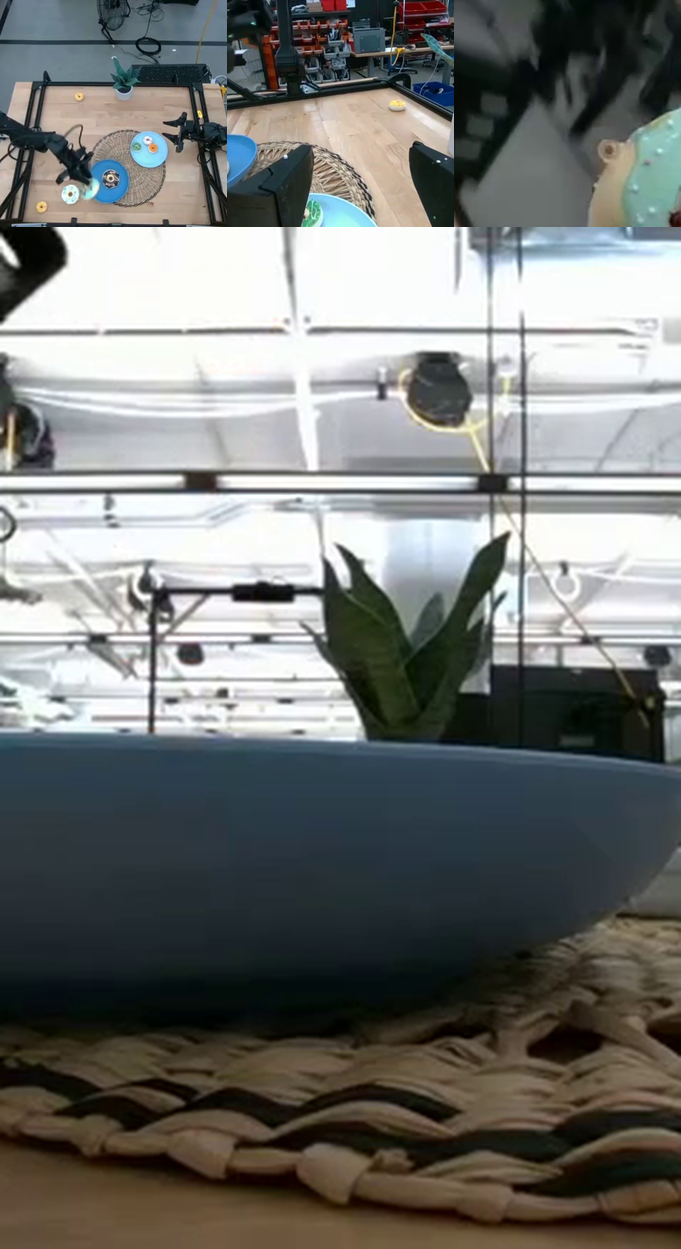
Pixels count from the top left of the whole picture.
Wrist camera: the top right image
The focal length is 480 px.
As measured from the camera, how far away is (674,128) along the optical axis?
0.106m

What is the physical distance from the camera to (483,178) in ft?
1.719

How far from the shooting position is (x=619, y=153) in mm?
109

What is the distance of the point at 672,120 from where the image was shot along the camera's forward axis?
109 mm

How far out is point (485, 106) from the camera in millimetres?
724

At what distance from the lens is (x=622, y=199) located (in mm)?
98

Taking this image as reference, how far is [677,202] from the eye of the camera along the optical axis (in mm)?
94

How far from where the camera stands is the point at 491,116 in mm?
727

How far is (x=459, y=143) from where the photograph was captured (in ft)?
1.833
